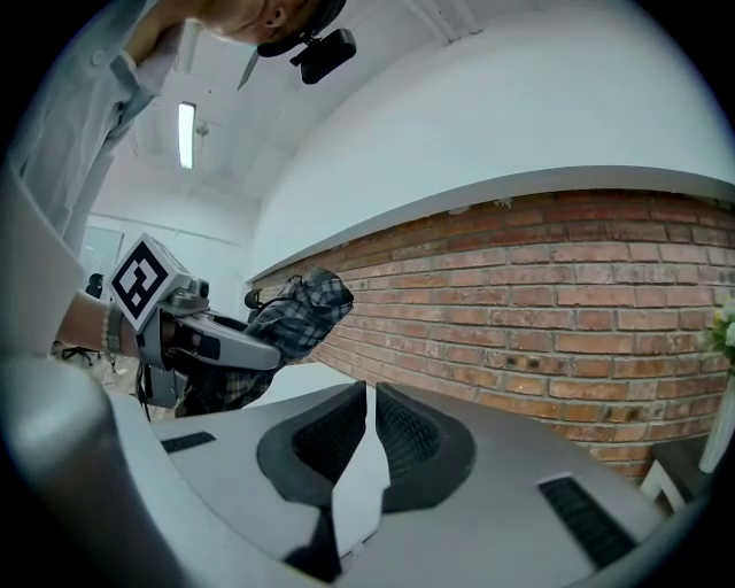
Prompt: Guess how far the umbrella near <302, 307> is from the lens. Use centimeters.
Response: About 17.6 cm.

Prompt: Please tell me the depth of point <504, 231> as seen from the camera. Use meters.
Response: Point <504, 231> sits about 0.450 m away.

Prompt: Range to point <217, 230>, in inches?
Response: It's about 106.5 in away.

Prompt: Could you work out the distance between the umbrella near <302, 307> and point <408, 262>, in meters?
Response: That's roughly 0.589 m.

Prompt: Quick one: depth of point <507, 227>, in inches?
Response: 17.5 in.

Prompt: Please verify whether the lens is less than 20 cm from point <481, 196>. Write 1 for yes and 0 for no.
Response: 0

